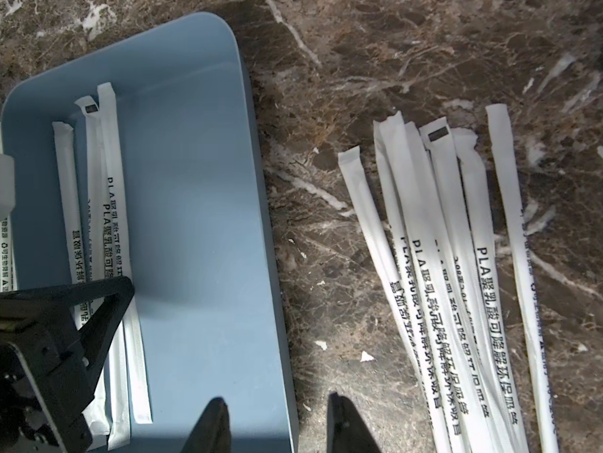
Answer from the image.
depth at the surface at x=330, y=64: 211 mm
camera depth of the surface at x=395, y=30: 204 mm
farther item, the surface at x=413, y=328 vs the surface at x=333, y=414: the surface at x=413, y=328
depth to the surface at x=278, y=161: 216 mm
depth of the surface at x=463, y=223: 194 mm
